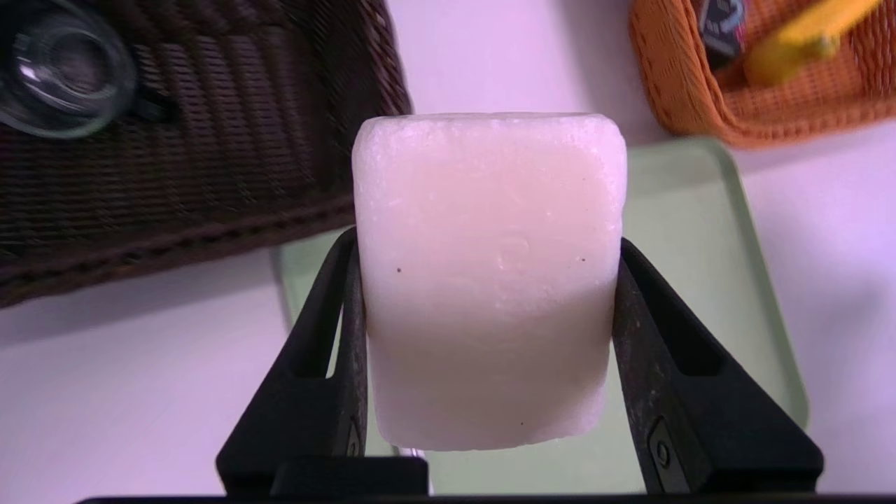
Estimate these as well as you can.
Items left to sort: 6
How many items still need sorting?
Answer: There are 6 items left to sort.
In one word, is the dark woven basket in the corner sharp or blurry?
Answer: Blurry
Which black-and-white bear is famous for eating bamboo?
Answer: The giant panda
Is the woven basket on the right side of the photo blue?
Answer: No, that basket is orange.
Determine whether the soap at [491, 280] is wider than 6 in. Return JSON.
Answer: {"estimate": false}
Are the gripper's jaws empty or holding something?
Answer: Holding something
